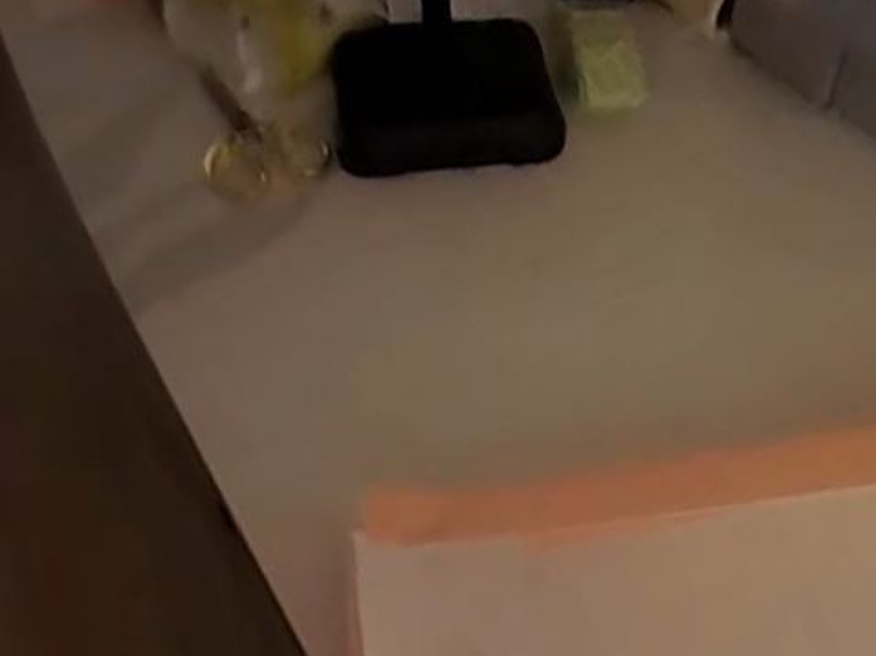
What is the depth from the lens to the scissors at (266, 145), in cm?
58.9
